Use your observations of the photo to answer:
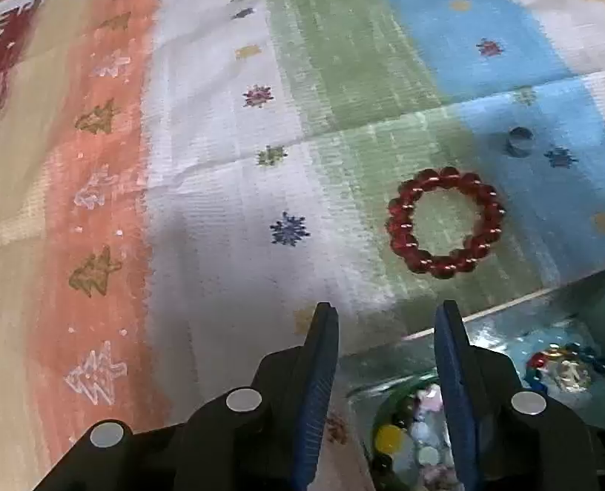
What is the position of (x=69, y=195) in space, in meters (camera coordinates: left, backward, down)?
(0.177, -0.310, -0.033)

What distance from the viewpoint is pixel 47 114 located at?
0.36m

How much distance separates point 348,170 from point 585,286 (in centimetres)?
16.3

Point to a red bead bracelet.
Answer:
(446, 222)

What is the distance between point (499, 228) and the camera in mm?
252

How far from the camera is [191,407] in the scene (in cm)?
22.3

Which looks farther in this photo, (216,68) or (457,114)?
(216,68)

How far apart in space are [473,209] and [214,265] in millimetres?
159

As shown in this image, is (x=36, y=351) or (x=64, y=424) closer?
(x=64, y=424)

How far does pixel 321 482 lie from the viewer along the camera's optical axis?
0.20 m

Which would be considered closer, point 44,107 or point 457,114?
point 457,114

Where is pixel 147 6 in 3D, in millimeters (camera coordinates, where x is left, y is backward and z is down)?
(177, -420, -247)

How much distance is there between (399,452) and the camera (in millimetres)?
198

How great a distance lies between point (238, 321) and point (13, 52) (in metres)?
0.45

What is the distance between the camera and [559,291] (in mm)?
171

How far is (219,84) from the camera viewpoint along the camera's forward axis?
0.34 m

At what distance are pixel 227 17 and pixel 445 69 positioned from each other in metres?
0.21

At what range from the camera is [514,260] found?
0.802ft

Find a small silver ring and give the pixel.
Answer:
[520, 142]
